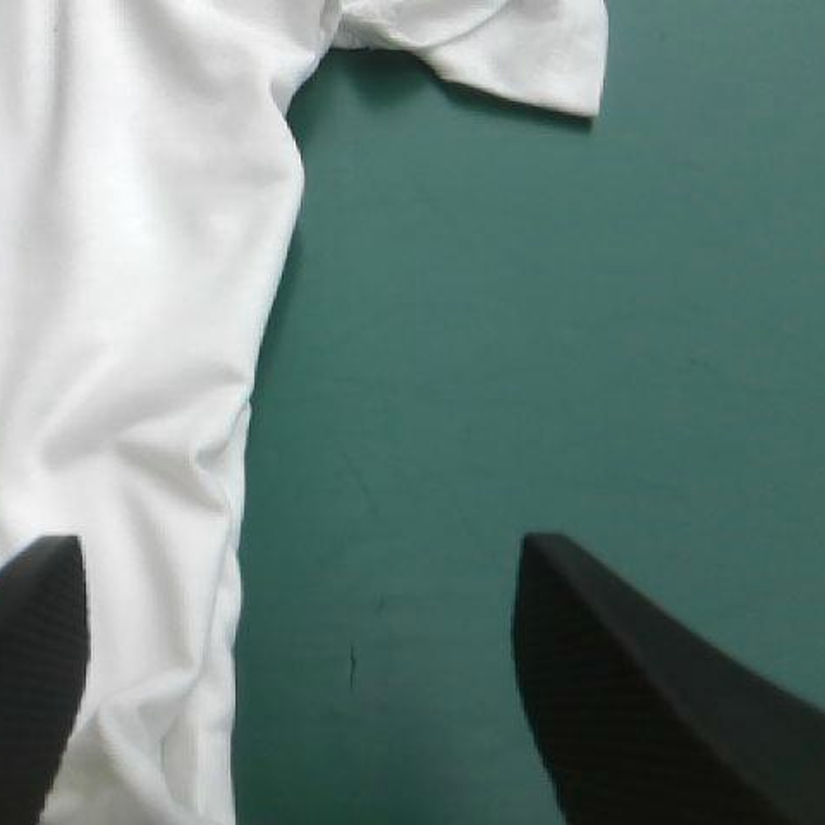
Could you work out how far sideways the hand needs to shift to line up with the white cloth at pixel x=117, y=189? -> Best guess: 5.6 cm left.
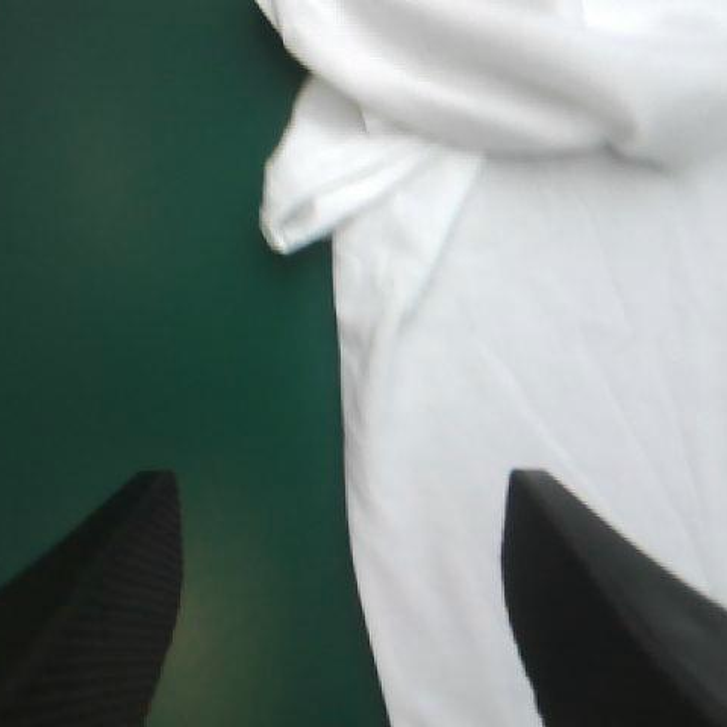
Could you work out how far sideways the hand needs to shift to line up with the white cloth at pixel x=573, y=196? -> Best guess: 10.0 cm right.
